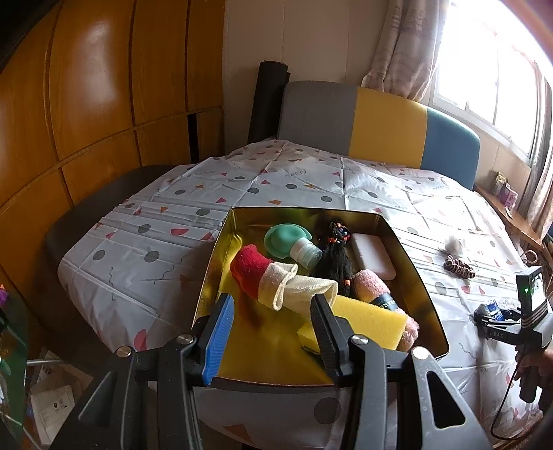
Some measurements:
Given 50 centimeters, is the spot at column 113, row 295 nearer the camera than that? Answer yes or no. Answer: Yes
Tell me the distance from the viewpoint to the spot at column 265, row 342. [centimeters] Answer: 22.5
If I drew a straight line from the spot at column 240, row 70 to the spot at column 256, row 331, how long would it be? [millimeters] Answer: 1499
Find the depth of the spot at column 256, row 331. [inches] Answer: 9.3
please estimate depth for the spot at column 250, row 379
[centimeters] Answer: 18.8
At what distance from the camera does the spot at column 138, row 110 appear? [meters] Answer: 0.653
